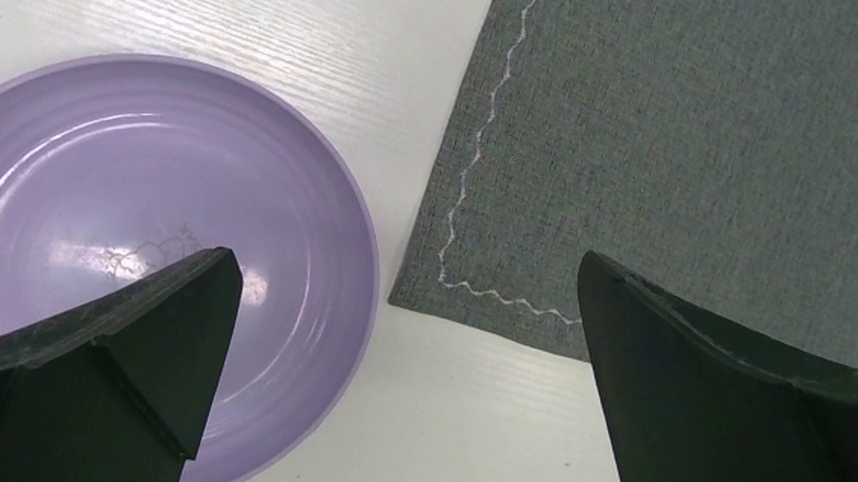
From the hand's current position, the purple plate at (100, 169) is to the left.
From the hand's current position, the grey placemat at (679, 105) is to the right.
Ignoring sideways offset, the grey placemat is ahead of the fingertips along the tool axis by 19 cm.
